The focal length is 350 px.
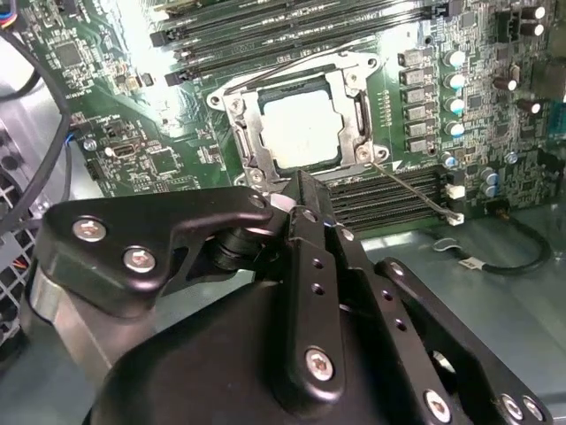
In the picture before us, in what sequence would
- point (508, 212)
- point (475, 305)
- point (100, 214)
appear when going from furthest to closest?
point (508, 212) > point (475, 305) > point (100, 214)

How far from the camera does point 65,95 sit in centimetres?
21.4

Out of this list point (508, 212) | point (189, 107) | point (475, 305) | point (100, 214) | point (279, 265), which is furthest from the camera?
point (508, 212)

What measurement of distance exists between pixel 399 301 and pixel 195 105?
174 millimetres

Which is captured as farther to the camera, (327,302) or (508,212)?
(508,212)

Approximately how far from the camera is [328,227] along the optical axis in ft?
0.430

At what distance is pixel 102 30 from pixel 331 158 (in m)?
0.153

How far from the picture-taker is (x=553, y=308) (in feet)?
0.586

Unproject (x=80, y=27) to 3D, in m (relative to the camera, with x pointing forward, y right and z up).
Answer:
(0.196, -0.114, 0.104)

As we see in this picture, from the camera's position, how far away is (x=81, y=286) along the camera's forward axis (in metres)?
0.066

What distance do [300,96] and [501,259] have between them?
0.519 feet

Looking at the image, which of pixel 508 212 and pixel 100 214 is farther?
pixel 508 212

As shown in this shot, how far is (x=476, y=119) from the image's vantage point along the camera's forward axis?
219 millimetres

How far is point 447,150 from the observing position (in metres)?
0.229

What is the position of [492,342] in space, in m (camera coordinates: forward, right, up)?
(0.171, 0.104, -0.065)

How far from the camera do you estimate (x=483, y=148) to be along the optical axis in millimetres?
228

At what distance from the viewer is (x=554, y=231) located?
210mm

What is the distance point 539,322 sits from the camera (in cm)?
17.4

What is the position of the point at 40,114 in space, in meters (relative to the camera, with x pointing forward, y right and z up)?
(0.233, -0.163, 0.065)

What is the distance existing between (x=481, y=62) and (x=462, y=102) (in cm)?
2.5

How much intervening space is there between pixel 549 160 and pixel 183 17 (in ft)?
0.776

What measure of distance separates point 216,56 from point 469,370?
0.191 m

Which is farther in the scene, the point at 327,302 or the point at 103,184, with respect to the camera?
the point at 103,184
